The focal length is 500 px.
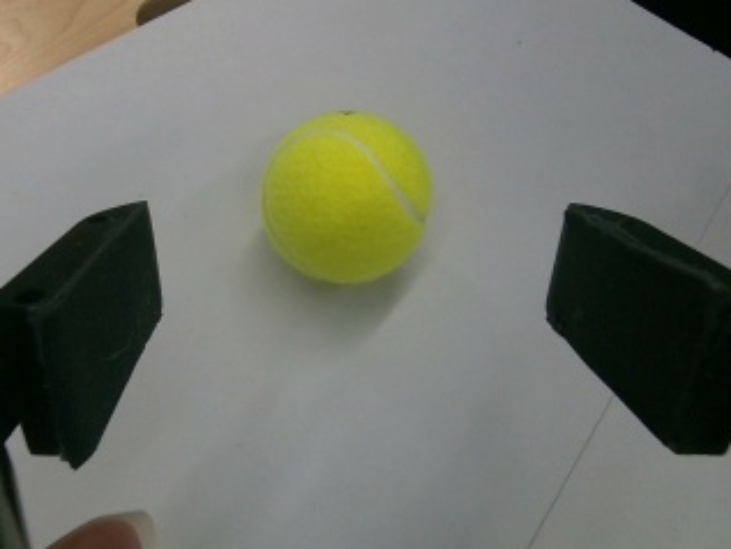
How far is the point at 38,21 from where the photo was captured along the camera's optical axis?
28.0cm

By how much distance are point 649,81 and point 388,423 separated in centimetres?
28.8

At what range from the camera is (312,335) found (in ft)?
0.66

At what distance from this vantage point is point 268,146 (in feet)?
0.80

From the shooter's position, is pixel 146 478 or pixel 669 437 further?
pixel 146 478

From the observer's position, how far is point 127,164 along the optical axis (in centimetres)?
22.1

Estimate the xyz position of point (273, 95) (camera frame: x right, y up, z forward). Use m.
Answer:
(-0.049, 0.094, 0.259)

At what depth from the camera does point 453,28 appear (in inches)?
12.56

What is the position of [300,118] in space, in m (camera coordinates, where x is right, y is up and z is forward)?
(-0.034, 0.080, 0.255)

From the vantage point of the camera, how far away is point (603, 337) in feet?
0.30

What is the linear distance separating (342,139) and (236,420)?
4.25 inches

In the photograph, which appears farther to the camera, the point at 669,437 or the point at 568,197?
the point at 568,197

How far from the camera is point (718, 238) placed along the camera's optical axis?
282 millimetres

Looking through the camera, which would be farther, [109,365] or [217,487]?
[217,487]

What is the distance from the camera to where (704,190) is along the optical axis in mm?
298

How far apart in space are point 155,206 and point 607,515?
22.1cm

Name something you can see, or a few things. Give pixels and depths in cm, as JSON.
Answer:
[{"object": "tennis ball", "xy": [349, 197], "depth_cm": 17.0}, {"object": "desk", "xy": [319, 437], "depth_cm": 18.4}]

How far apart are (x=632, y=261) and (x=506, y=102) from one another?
236 mm
